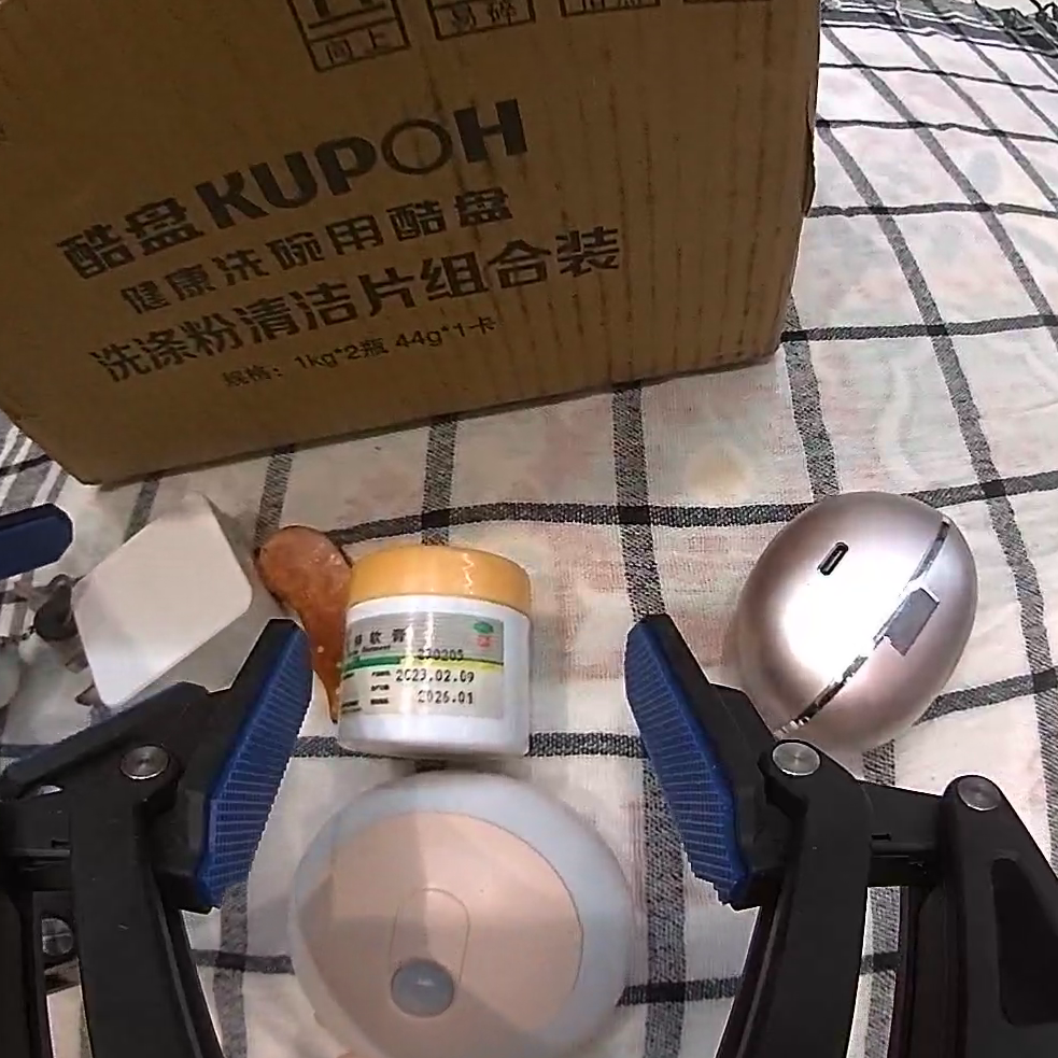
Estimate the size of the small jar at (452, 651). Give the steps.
Physical size ≈ 3.6 cm
Endpoints: (343, 650), (528, 653)
Size in the image = sqrt((528 - 343)^2 + (653 - 650)^2) = 185 px
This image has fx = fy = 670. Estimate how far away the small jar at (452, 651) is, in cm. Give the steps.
Distance from the camera = focal length * physical size / size in the image = 670 * 3.6 / 185 = 13.0 cm
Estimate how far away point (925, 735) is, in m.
0.12
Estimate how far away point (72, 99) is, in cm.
9.2
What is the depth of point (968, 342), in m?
0.16
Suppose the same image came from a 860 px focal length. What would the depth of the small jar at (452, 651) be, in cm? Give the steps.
Distance from the camera = focal length * physical size / size in the image = 860 * 3.6 / 185 = 16.7 cm
